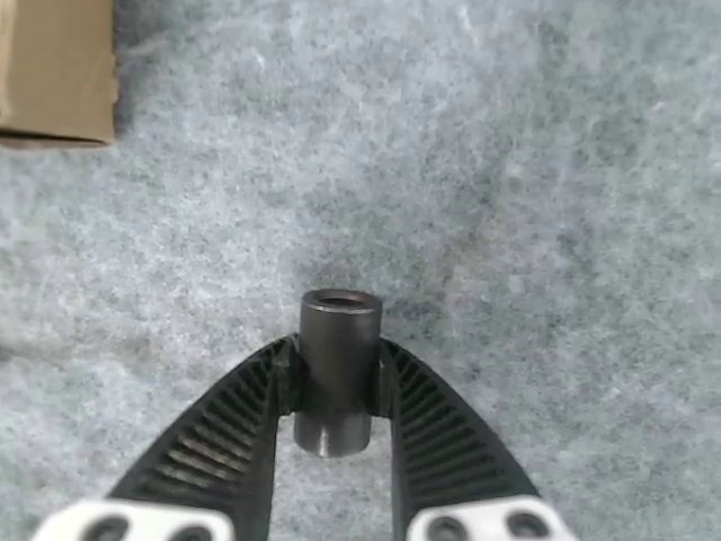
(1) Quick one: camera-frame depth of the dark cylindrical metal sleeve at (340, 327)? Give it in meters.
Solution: The camera is 0.112 meters from the dark cylindrical metal sleeve at (340, 327).
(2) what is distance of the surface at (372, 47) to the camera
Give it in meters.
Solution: 0.119 meters.
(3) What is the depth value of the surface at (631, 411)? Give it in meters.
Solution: It's roughly 0.133 meters from the lens.
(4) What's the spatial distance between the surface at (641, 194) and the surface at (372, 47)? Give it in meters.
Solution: They're about 0.073 meters apart.
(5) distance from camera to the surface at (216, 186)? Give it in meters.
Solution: The depth is 0.127 meters.
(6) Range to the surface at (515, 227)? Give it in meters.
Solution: I'd estimate 0.126 meters.
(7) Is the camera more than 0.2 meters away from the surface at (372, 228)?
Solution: Nope.
